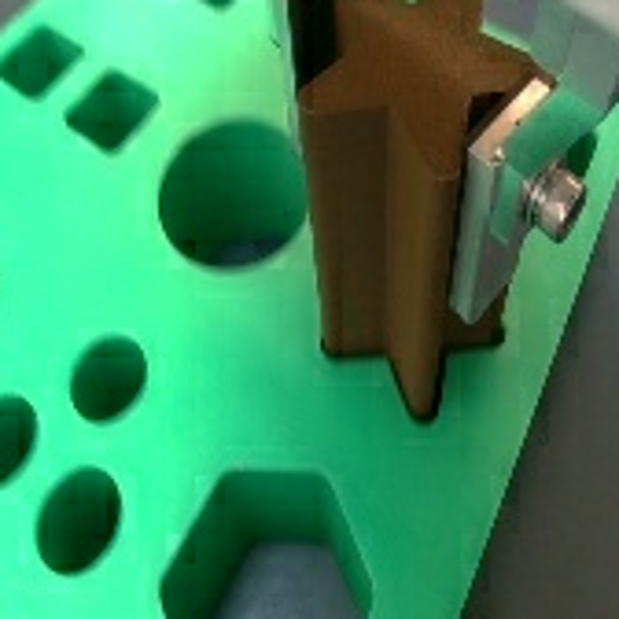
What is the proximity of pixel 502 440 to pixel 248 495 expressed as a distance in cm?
7.4

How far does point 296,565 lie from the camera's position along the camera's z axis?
0.630 feet

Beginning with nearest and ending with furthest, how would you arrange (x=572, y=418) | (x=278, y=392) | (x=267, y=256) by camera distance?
1. (x=278, y=392)
2. (x=572, y=418)
3. (x=267, y=256)

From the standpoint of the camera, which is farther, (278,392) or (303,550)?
(303,550)

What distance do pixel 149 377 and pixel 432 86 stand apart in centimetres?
10.3

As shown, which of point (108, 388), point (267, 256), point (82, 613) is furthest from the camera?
point (267, 256)

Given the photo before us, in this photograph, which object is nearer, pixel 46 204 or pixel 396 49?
pixel 396 49

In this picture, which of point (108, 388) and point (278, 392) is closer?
point (278, 392)

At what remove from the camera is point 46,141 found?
216mm

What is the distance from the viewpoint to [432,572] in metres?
0.143

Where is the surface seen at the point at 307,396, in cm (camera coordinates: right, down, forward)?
(0.0, 1.9, 16.7)

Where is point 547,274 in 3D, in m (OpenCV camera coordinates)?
(0.077, -0.009, 0.181)

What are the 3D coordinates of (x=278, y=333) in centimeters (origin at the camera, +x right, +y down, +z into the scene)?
(-0.9, 0.6, 17.6)

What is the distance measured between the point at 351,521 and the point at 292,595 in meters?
0.050

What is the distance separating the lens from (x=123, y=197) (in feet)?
0.665

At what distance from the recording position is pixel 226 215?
24.4 centimetres

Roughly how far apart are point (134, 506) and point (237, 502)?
0.099 feet

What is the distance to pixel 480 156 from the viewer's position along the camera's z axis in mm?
104

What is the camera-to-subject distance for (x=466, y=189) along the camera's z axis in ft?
0.363

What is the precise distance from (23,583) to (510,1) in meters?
0.313

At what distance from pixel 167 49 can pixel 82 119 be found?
3.9 cm

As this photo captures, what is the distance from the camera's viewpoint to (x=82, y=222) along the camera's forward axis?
7.82 inches

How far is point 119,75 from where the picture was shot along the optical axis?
0.232 metres
